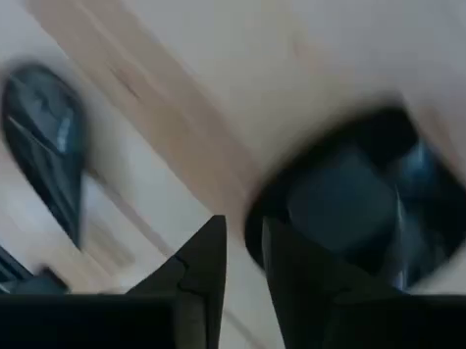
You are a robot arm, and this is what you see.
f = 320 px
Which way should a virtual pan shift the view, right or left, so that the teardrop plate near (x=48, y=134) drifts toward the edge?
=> Right
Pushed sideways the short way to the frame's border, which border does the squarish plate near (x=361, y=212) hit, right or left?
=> Right
